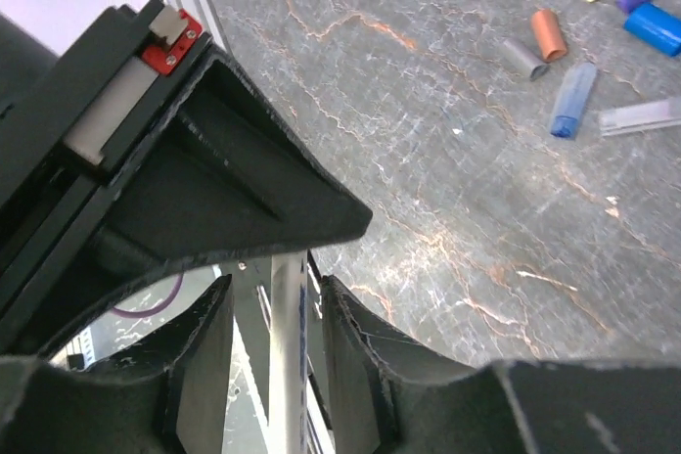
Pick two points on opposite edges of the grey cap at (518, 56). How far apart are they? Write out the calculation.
Physical size ≈ 3.4 cm
Edges: (501, 42), (541, 75)
Size in the image = √((541 - 501)² + (75 - 42)²) = 52 px
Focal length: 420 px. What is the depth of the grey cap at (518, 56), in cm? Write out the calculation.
Distance from the camera = focal length · physical size / size in the image = 420 · 3.4 / 52 = 27.5 cm
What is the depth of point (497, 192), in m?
0.286
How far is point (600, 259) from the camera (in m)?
0.245
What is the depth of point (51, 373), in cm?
3.4
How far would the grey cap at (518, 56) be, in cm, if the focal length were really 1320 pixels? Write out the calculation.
Distance from the camera = focal length · physical size / size in the image = 1320 · 3.4 / 52 = 86.3 cm
